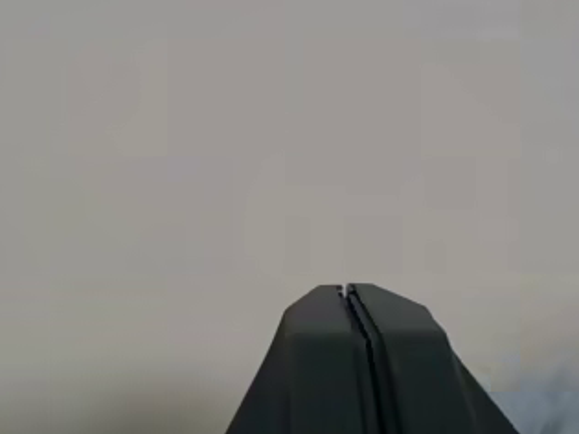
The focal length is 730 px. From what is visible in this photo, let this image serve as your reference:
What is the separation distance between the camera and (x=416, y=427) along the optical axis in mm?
63

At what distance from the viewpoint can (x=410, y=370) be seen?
6.9cm

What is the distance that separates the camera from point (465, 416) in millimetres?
65

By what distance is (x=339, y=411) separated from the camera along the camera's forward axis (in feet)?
0.22

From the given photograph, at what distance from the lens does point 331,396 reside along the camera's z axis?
0.07m

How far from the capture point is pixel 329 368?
0.07 meters
